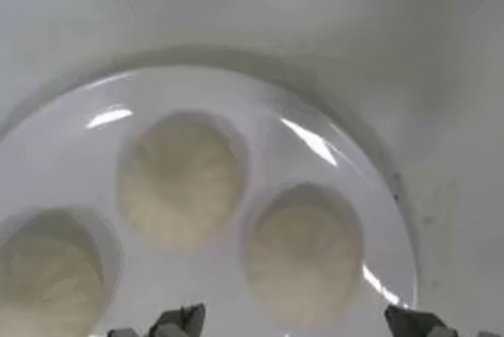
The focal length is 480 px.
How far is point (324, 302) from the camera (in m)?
0.341
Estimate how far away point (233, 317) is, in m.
0.336
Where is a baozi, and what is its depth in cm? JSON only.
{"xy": [303, 253], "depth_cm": 34.1}
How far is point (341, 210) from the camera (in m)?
0.342
